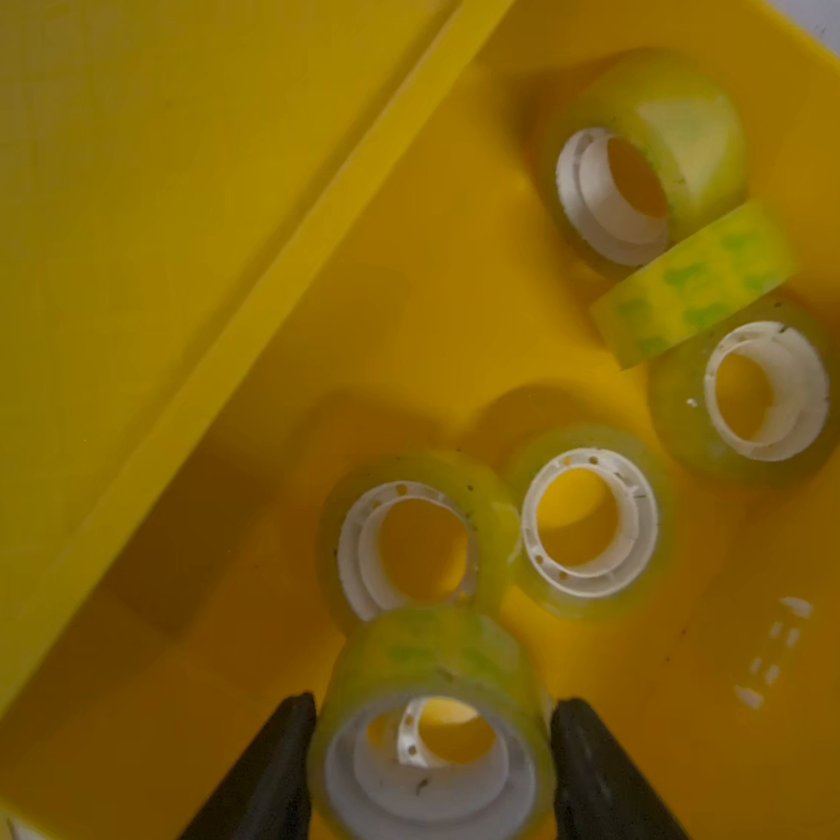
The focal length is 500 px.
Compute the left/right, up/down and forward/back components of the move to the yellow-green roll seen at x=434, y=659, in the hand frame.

0.1 centimeters to the left, 2.1 centimeters up and 0.4 centimeters back from the fingertips.

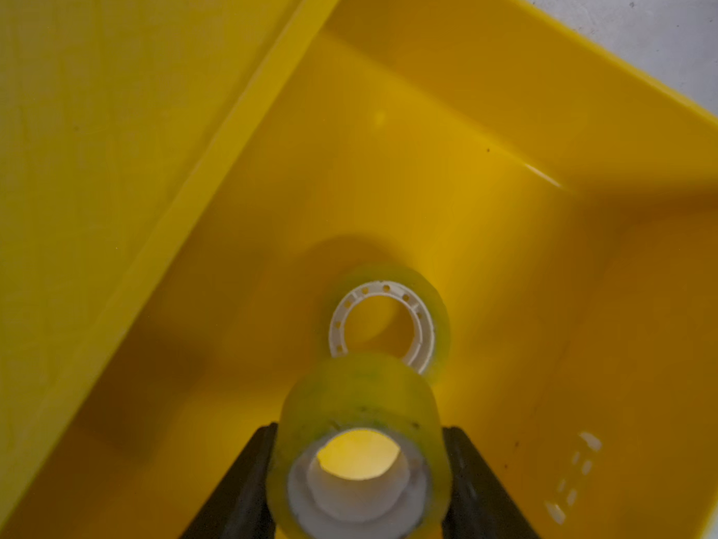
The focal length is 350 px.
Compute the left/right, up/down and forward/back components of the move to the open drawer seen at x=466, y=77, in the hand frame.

3.5 centimeters to the right, 8.3 centimeters up and 6.8 centimeters forward from the fingertips.

